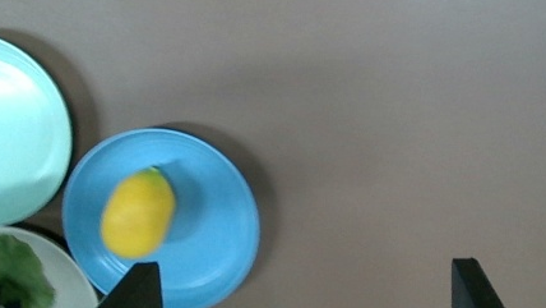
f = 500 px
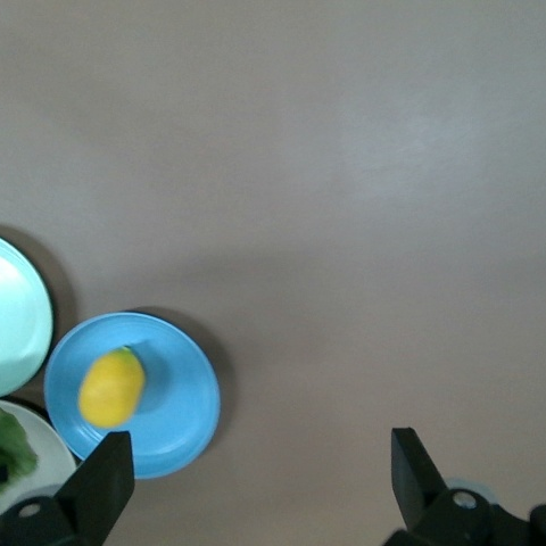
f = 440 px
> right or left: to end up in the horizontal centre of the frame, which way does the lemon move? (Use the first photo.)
Right.
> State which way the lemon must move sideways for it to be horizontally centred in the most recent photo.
Right.
